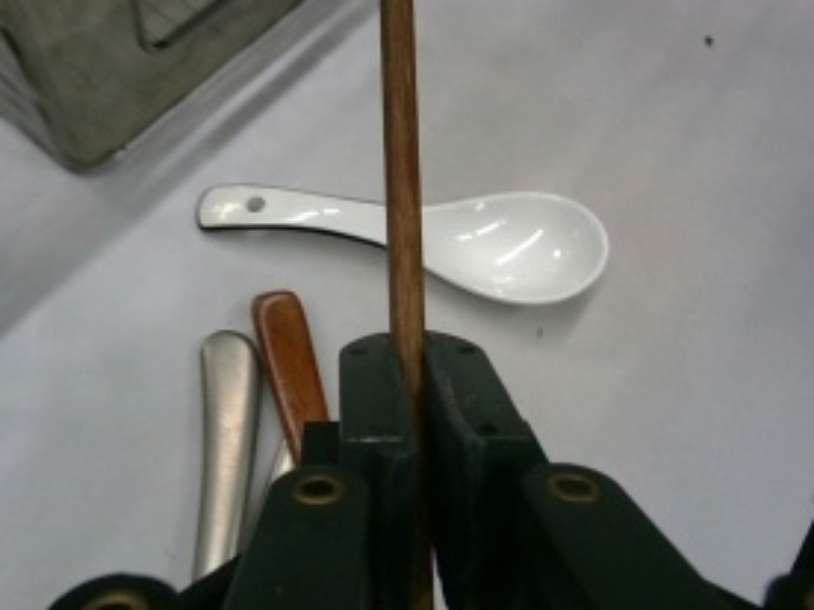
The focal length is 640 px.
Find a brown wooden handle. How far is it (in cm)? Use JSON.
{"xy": [281, 328], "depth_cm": 19.4}
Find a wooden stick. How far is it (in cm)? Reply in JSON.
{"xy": [408, 213], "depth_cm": 9.9}
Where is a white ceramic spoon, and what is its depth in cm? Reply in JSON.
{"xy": [517, 246], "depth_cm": 21.6}
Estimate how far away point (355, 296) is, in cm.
21.5
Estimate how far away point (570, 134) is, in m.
0.254
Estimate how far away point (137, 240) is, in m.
0.210
